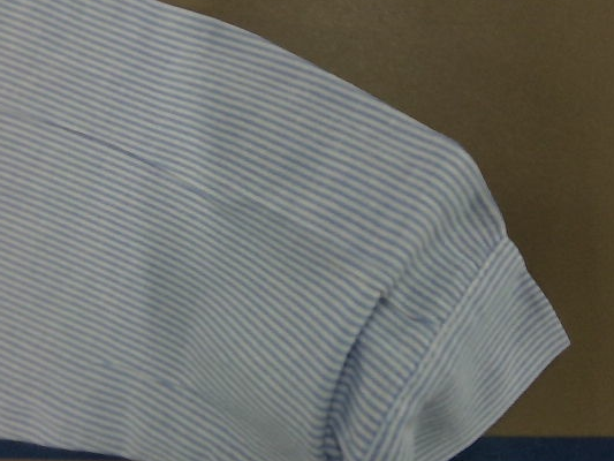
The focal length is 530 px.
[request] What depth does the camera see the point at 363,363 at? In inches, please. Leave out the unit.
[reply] 5.8
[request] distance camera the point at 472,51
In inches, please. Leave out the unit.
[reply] 6.7
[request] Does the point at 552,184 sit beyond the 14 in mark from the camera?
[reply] No
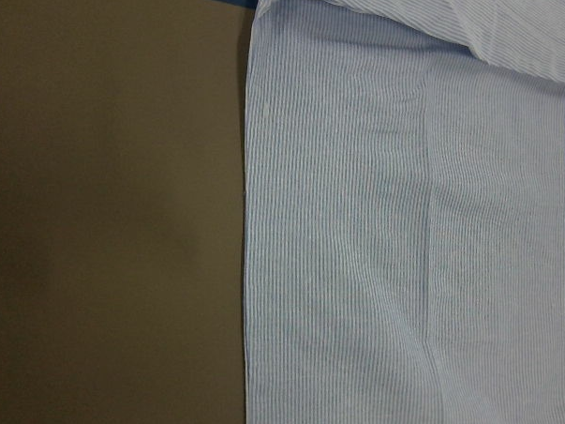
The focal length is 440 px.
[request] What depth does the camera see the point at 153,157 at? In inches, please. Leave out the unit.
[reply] 10.1
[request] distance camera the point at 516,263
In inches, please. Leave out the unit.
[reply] 12.8
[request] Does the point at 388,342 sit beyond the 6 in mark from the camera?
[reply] Yes
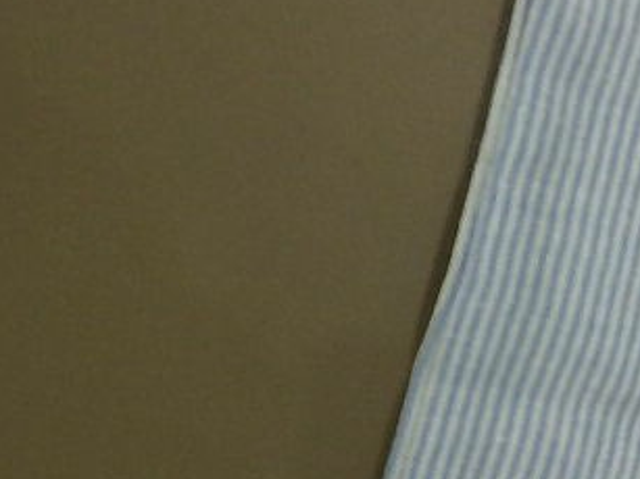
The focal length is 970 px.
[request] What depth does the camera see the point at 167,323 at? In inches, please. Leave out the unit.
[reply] 5.9
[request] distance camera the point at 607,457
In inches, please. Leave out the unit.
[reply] 6.2
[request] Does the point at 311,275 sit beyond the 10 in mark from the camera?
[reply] No
